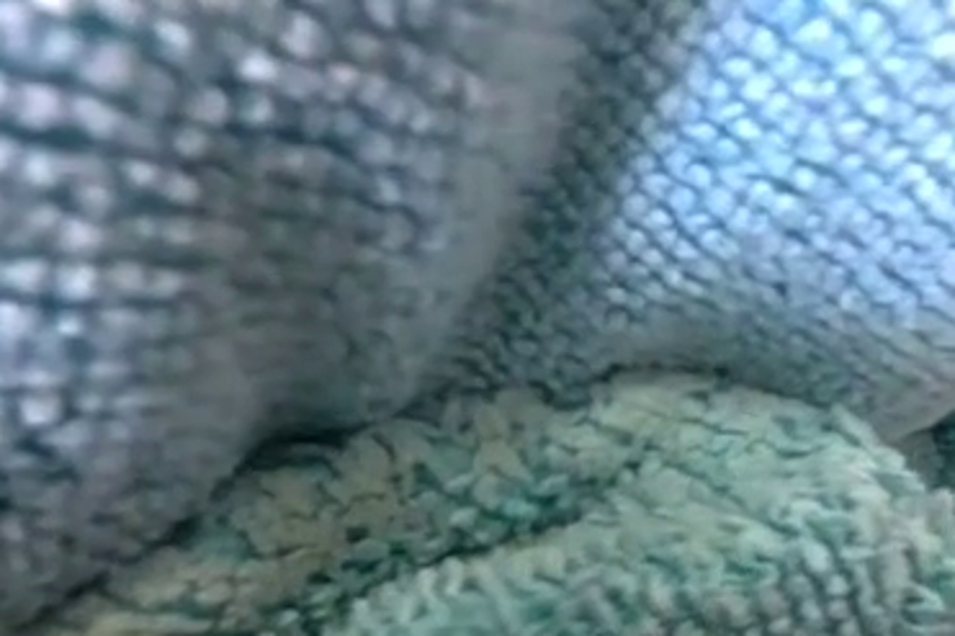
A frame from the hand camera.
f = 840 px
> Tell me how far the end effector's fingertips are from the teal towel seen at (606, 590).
Roughly 4.4 cm.
